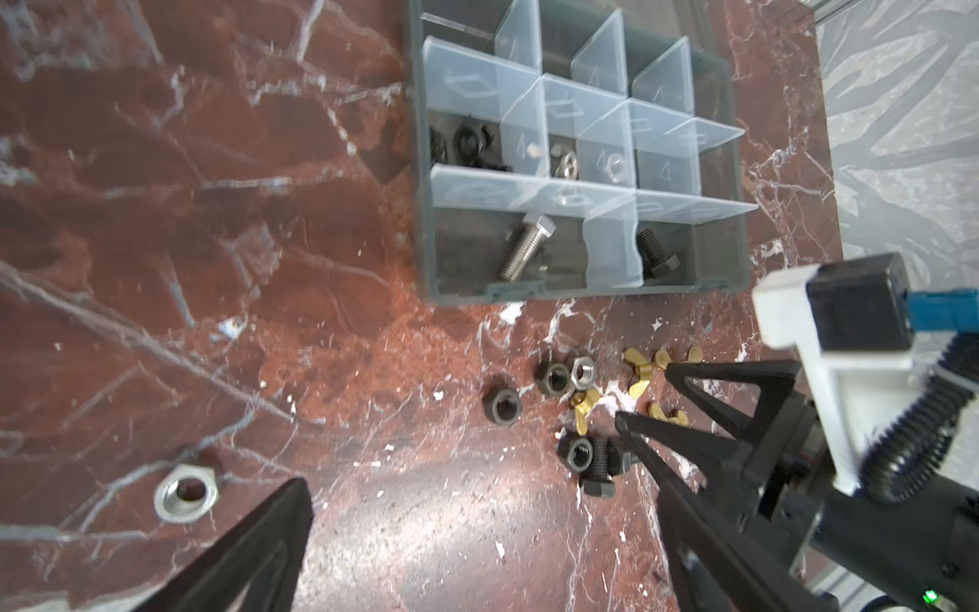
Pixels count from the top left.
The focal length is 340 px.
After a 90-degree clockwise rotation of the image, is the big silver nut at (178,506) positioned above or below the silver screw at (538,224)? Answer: Above
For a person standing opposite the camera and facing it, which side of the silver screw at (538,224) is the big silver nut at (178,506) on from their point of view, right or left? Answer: Right
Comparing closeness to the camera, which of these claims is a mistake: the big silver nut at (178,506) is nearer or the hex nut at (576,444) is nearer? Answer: The hex nut is nearer
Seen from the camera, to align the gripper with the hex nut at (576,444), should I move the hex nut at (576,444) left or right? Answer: Left
